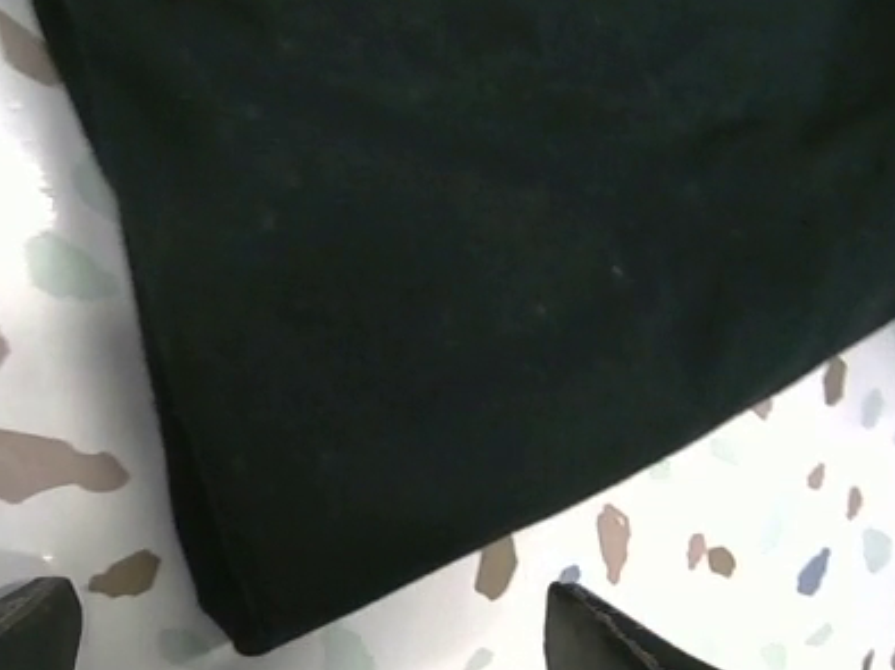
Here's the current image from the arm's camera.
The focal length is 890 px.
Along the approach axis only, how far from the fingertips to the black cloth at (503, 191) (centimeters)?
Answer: 7.9 cm in the pointing direction.
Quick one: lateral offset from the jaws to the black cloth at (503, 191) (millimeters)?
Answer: That's 38 mm right.
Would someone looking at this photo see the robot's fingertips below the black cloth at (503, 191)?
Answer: Yes.
